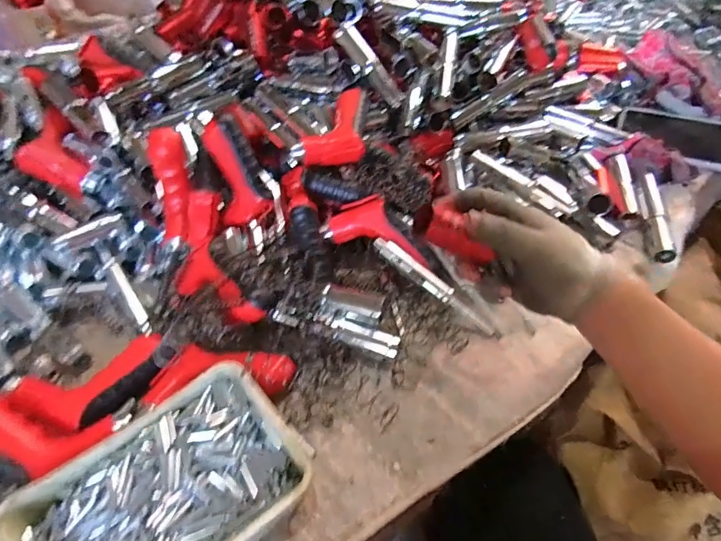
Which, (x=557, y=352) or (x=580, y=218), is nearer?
(x=557, y=352)

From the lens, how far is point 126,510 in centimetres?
32.7

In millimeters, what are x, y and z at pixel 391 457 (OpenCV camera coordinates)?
(26, 158, 379)

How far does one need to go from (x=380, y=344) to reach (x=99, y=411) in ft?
0.850

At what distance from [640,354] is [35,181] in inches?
25.24

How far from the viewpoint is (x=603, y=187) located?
59.2 cm

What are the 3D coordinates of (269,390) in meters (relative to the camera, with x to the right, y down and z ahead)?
(-0.080, 0.105, 0.391)

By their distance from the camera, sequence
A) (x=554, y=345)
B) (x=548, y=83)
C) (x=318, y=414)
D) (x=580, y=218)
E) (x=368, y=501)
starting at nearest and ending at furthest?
(x=368, y=501), (x=318, y=414), (x=554, y=345), (x=580, y=218), (x=548, y=83)

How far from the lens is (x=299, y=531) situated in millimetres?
347

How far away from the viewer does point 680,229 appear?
1.799 feet

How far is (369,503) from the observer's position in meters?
0.354

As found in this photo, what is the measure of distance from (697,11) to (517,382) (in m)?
1.168

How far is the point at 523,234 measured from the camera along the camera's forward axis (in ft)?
1.044

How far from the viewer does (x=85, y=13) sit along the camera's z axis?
5.561 ft

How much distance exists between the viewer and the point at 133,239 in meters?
0.525

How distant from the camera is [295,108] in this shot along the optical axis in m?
0.568

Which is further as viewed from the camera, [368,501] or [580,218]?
[580,218]

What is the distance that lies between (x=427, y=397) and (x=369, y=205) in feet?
0.711

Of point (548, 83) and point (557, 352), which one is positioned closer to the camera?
point (557, 352)

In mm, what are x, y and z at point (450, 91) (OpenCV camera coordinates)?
(121, -240, 596)

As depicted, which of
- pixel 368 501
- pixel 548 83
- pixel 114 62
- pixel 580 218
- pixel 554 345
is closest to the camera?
pixel 368 501

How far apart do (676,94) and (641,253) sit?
1.132 feet

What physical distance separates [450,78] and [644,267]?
1.114ft
